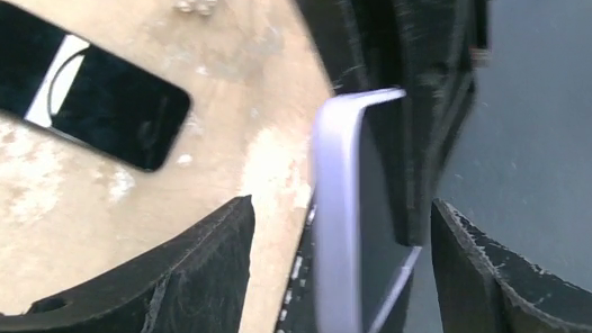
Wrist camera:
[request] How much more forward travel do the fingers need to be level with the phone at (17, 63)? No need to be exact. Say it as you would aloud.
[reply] sixteen centimetres
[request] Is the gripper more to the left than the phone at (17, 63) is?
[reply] no
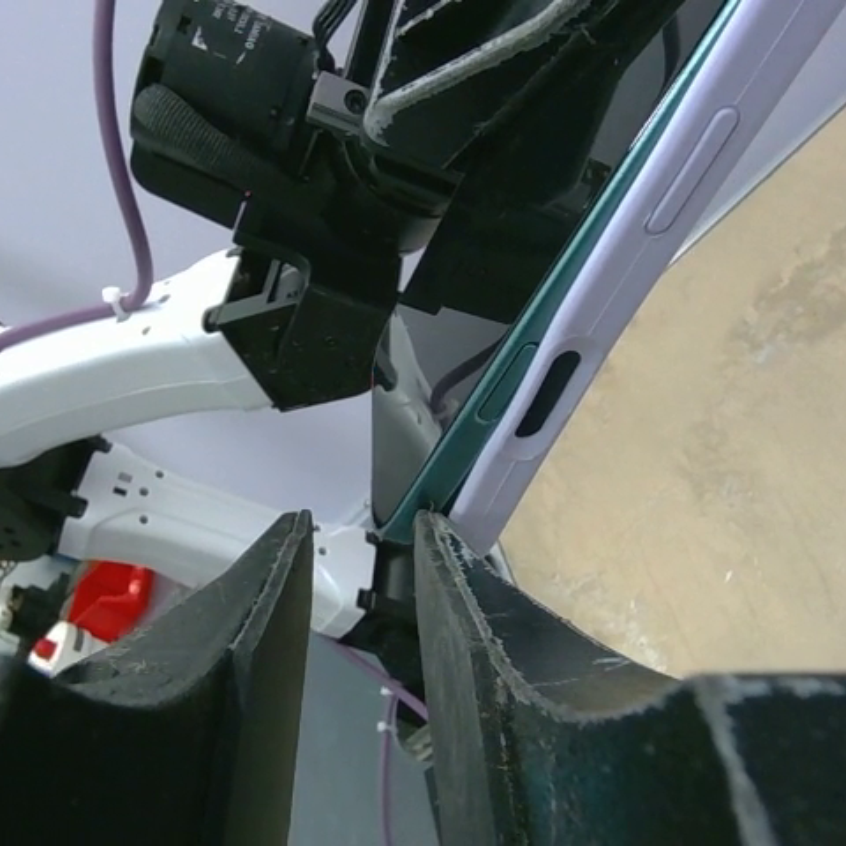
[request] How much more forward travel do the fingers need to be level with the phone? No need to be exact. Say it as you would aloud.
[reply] one centimetre
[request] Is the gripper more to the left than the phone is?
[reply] yes
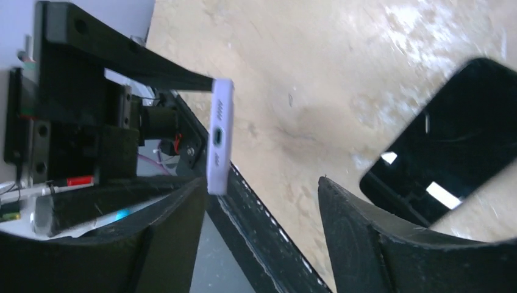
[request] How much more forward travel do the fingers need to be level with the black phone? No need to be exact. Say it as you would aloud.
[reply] six centimetres
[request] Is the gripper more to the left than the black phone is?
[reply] yes
